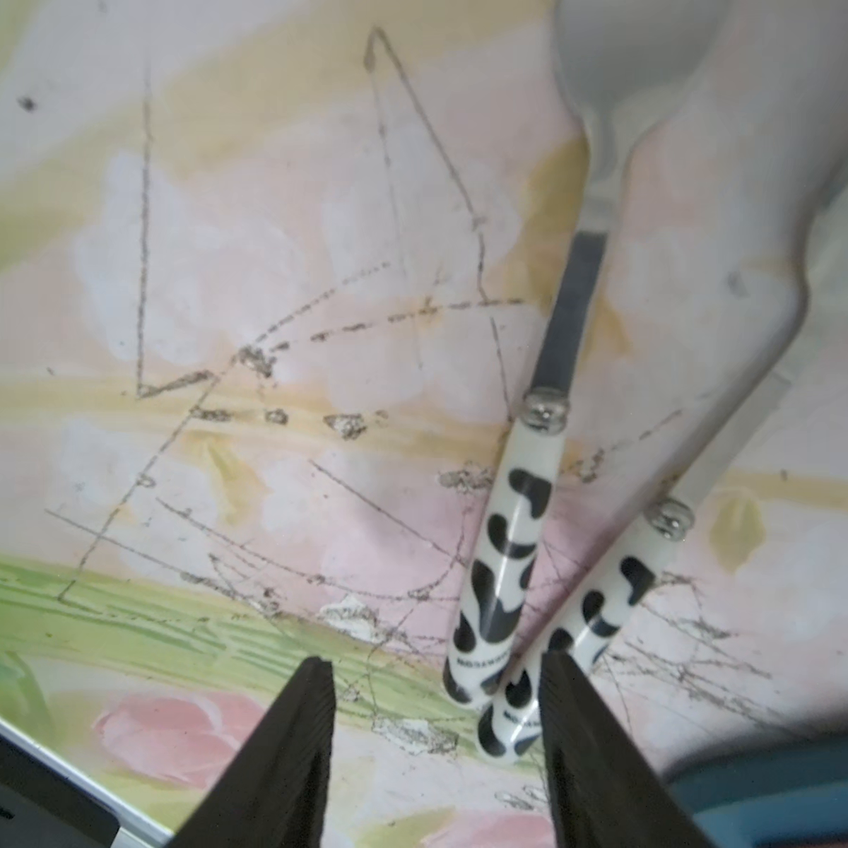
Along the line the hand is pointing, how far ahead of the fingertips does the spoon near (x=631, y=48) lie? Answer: Around 20mm forward.
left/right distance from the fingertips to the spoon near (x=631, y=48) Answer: About 27mm to the right.
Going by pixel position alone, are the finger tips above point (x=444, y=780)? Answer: Yes.
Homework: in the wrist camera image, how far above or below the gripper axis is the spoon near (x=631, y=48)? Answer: Approximately 101mm up.
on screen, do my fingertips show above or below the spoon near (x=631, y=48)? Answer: The fingertips appear below the spoon near (x=631, y=48) in the camera image.
